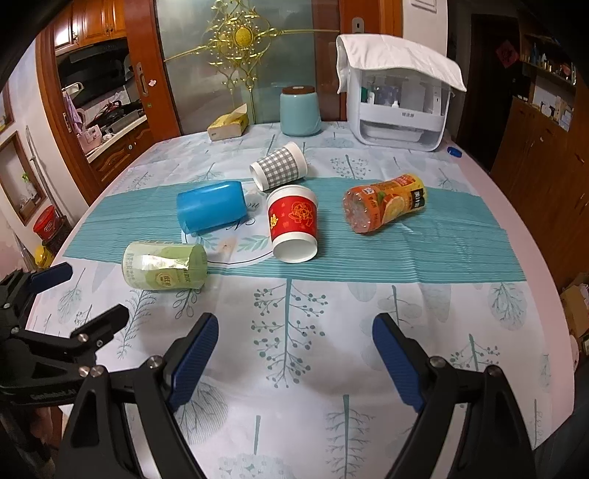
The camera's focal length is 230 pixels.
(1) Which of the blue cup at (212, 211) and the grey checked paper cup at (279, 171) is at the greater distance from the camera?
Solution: I'd go with the grey checked paper cup.
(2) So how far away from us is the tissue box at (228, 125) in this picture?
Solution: The camera is 55.6 cm from the tissue box at (228, 125).
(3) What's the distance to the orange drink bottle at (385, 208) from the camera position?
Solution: Looks like 27.3 cm.
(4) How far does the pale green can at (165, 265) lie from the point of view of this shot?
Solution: Maybe 22.6 cm.
